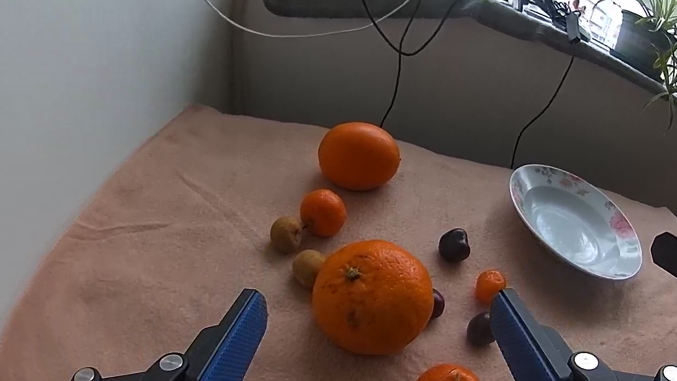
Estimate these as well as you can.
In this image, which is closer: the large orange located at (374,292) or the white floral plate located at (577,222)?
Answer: the large orange
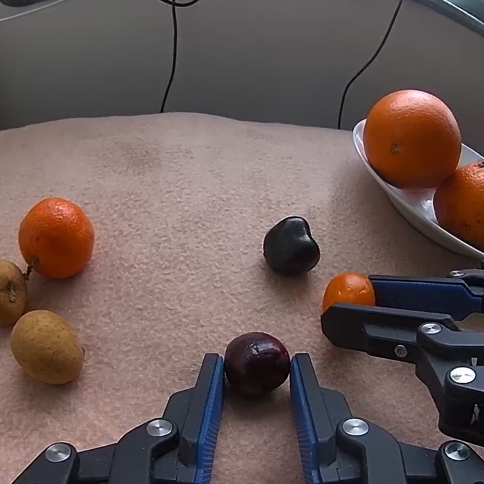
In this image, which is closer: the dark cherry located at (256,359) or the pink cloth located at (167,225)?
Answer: the dark cherry
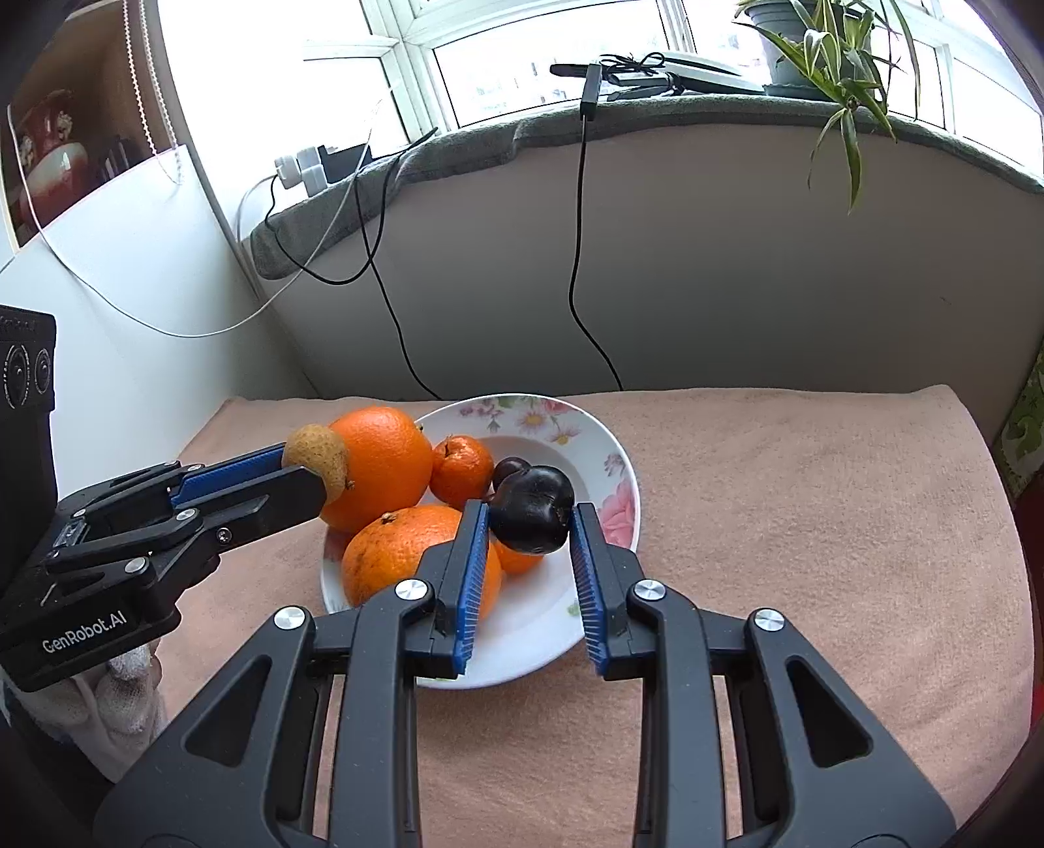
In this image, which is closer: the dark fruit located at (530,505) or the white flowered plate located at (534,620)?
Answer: the dark fruit
